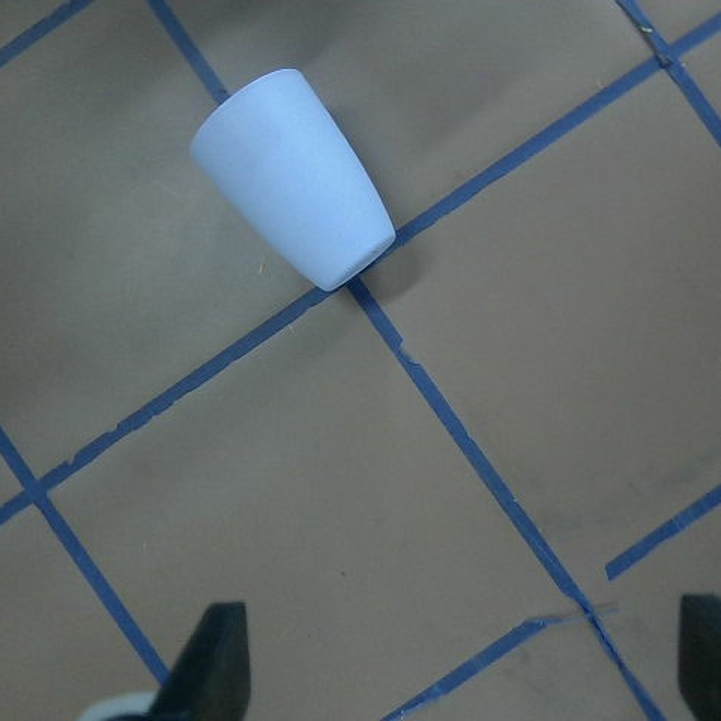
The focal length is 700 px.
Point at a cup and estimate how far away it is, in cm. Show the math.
Location: (272, 146)
Edge pixels: (232, 97), (369, 262)
Size in the image = sqrt((369 - 232)^2 + (262 - 97)^2) = 214 px
Real size: about 11.1 cm
Depth = focal length * real size / size in the image = 700 * 11.1 / 214 = 36.3 cm
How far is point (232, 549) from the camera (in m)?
0.43
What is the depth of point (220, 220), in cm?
43.7
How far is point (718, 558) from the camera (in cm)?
42.8
